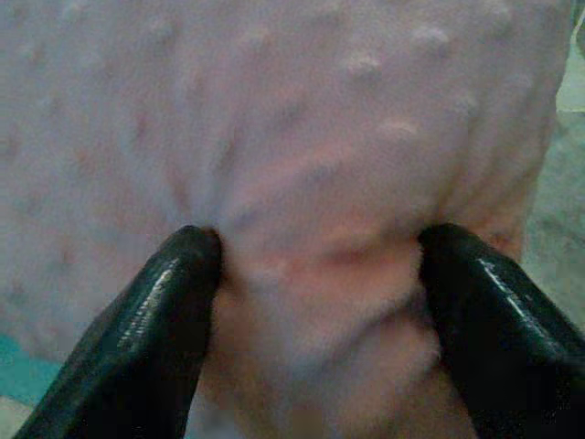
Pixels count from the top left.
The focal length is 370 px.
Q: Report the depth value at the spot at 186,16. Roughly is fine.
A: approximately 88 mm
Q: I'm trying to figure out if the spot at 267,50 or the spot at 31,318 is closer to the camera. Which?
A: the spot at 267,50
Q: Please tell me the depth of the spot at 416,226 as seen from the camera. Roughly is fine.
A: approximately 87 mm
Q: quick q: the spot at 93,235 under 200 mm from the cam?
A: yes
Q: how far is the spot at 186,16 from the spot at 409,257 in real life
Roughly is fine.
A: approximately 79 mm
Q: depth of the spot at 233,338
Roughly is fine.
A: approximately 88 mm
